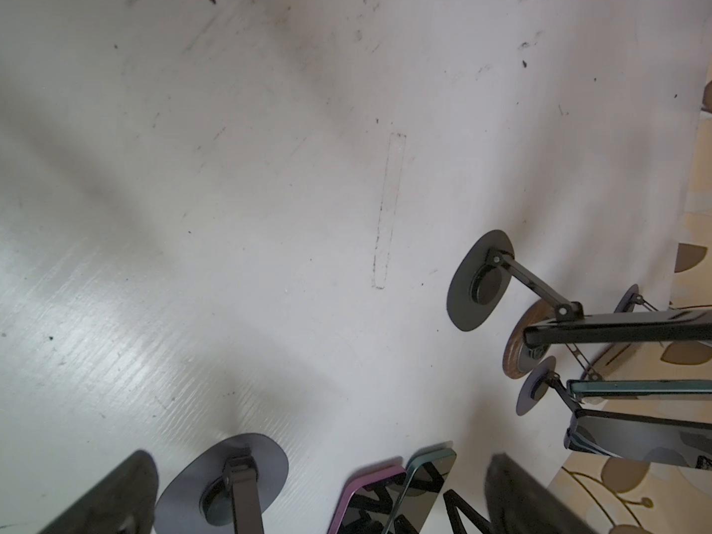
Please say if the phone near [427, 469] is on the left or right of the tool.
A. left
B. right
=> B. right
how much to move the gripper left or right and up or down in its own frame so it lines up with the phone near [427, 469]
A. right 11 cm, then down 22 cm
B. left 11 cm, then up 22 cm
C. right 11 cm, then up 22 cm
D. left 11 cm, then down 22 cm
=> A. right 11 cm, then down 22 cm
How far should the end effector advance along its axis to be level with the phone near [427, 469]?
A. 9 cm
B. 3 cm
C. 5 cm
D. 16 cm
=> D. 16 cm
